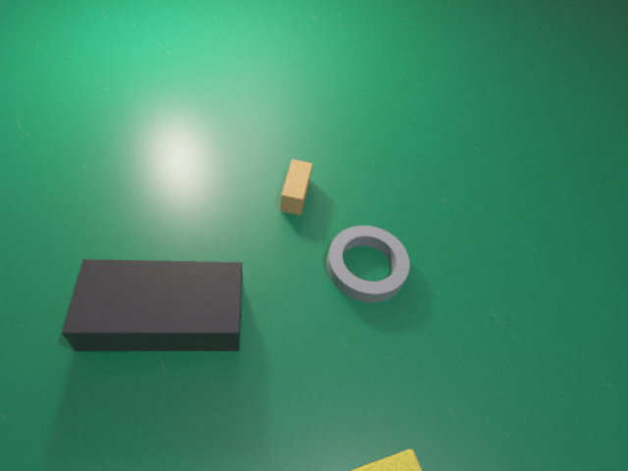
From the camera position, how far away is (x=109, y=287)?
1.795ft

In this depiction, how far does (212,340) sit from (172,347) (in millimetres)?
52

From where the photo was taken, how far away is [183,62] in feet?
2.971

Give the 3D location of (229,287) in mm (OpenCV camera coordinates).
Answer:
(-102, 62, 565)

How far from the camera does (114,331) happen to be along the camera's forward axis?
1.693 ft

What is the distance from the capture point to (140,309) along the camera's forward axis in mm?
535

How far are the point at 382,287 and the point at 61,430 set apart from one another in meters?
0.405

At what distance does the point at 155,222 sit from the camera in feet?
2.210

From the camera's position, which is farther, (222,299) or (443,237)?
(443,237)

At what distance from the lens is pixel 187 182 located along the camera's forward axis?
726mm

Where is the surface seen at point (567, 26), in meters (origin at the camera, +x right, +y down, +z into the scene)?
(0.635, -0.525, 1.175)

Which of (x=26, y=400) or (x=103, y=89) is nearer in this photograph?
(x=26, y=400)

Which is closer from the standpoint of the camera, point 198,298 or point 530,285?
point 198,298

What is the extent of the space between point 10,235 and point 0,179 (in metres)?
0.112

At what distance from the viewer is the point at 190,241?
66.1 cm

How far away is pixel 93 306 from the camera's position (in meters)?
0.530

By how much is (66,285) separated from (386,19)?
89.4 cm

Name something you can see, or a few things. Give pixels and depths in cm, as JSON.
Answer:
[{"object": "box", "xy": [155, 306], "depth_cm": 53.9}]
